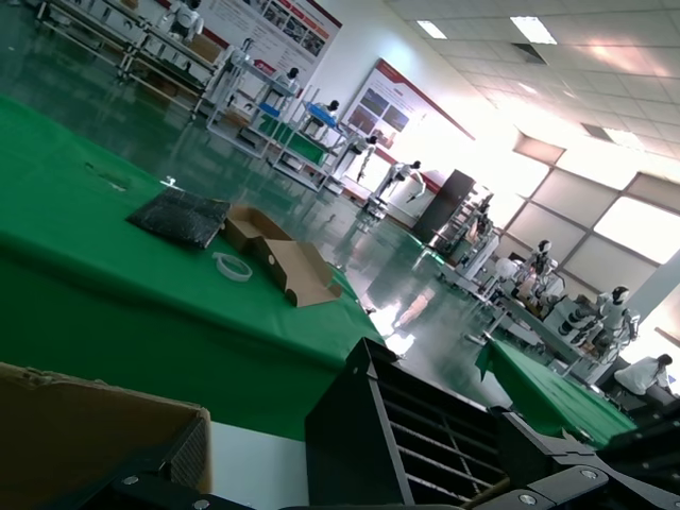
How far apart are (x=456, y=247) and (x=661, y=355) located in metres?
3.690

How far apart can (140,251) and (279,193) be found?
4.949 m

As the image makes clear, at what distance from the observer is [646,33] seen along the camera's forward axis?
4.454m

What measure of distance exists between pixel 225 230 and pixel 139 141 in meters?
3.634

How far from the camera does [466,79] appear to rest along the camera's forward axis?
8.800 m

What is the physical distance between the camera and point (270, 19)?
7317 mm

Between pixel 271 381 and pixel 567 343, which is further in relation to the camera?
pixel 567 343

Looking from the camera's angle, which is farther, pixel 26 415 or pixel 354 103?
pixel 354 103

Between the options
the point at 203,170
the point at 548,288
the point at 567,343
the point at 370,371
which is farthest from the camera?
the point at 548,288

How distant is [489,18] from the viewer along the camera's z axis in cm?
612.3

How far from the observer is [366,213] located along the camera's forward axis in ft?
27.950

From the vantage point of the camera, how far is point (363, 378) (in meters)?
0.528

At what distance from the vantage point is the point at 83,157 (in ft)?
3.312

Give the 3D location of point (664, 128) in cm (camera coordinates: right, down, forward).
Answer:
(477.7, -182.7, 601.7)

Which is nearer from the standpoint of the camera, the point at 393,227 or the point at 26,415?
the point at 26,415

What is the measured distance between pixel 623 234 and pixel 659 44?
413.7 centimetres

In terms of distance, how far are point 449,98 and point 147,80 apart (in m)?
5.833

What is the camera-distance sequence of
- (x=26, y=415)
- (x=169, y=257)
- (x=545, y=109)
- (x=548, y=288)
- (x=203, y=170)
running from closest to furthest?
(x=26, y=415) → (x=169, y=257) → (x=203, y=170) → (x=548, y=288) → (x=545, y=109)

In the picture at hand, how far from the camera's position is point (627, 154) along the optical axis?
24.761 feet

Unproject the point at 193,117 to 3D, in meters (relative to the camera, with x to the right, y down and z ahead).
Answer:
(-2.235, -2.119, 6.476)

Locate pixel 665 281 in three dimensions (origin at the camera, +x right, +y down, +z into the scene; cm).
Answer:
(510.9, 43.2, 641.3)

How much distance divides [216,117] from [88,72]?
6.480 feet

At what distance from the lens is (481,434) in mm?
640
